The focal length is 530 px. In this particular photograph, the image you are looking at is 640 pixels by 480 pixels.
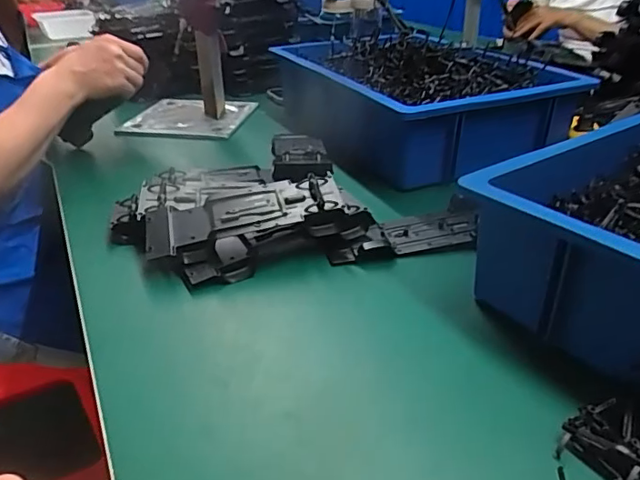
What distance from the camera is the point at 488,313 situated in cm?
44.9

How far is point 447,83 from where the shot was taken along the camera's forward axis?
79.1 cm

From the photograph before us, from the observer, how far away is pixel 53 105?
0.679m

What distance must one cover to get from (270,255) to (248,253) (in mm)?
22

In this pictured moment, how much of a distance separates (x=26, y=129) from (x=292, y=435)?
52.9 cm

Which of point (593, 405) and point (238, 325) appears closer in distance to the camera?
point (593, 405)

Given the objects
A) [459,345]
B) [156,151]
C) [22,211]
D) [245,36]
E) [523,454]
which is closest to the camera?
[523,454]

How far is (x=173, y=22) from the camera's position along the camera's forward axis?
3.484ft

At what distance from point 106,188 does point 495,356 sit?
56.4 cm

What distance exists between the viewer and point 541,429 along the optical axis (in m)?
0.338

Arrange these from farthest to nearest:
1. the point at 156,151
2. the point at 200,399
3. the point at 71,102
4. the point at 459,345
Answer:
the point at 156,151
the point at 71,102
the point at 459,345
the point at 200,399

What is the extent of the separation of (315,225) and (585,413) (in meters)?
0.287

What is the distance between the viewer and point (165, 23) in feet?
3.523

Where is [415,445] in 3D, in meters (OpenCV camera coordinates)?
(0.061, 0.132, 0.337)

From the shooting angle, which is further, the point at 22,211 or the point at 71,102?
the point at 22,211

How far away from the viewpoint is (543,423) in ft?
1.122

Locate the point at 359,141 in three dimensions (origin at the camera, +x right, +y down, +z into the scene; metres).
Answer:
(0.053, -0.132, 0.706)

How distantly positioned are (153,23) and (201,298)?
2.672 ft

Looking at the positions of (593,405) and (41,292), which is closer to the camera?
(593,405)

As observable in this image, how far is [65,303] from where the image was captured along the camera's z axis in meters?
0.803

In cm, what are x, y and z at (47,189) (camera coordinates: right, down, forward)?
(-39.7, -7.4, 76.7)

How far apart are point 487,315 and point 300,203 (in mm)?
208

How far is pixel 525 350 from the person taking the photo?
0.404m
